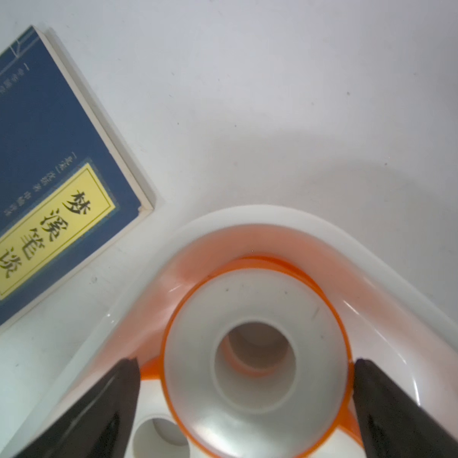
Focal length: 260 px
vertical gripper jog to the orange-rimmed tape roll near (252, 293) in wrist frame ... 0.025 m up
measured depth of the orange-rimmed tape roll near (252, 293) ... 0.096 m
the orange-rimmed tape roll near (252, 293) lateral position vs fingertips ... 0.004 m right
